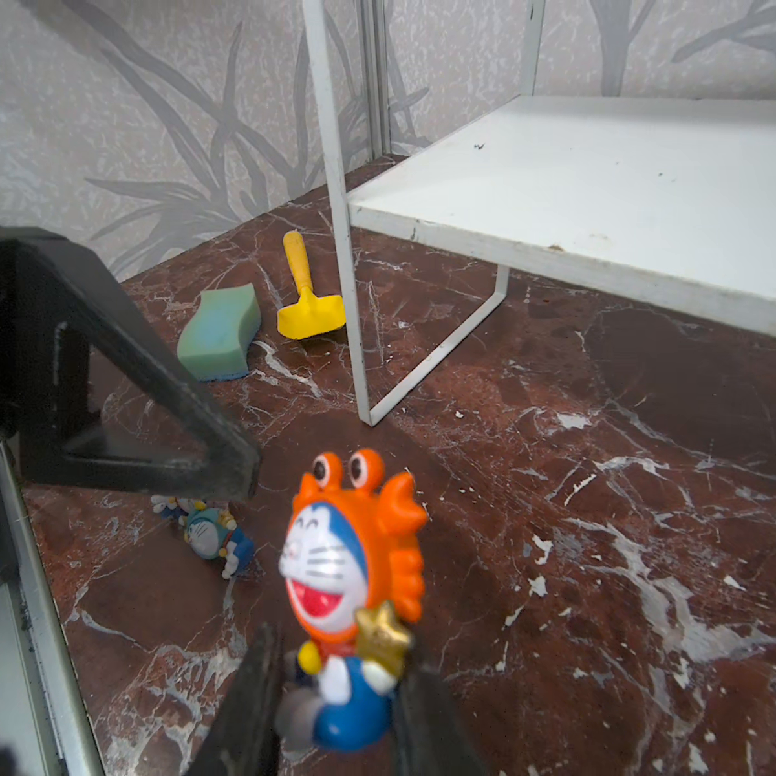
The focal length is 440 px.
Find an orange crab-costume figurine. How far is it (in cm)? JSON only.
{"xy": [352, 561], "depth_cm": 7.9}
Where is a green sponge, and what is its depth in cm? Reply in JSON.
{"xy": [214, 341], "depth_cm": 40.1}
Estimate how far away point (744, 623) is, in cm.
21.3
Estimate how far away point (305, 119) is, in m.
0.744
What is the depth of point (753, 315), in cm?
13.2
